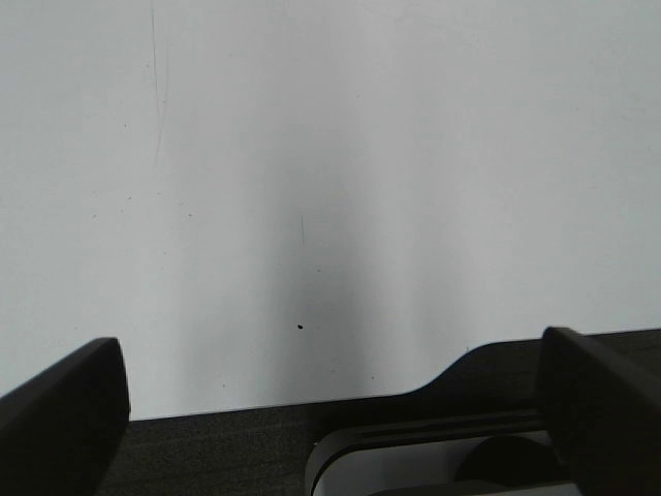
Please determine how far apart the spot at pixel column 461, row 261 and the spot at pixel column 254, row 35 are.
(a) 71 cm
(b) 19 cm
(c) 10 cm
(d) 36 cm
b
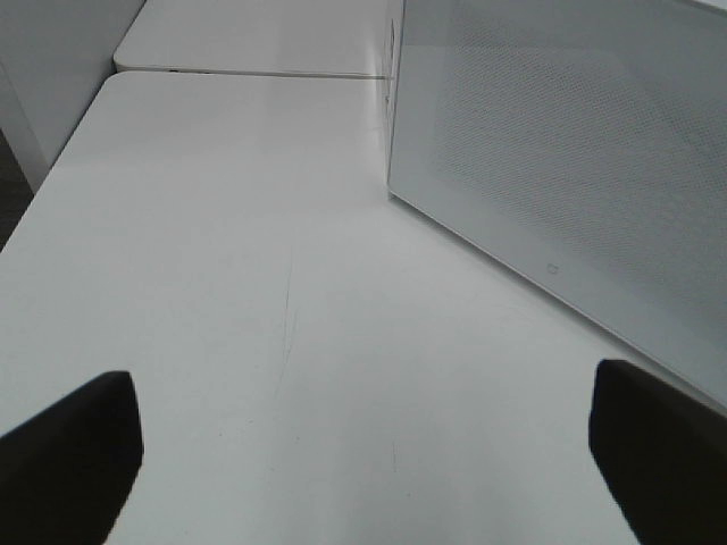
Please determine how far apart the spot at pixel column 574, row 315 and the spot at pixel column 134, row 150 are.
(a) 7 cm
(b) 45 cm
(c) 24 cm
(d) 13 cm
b
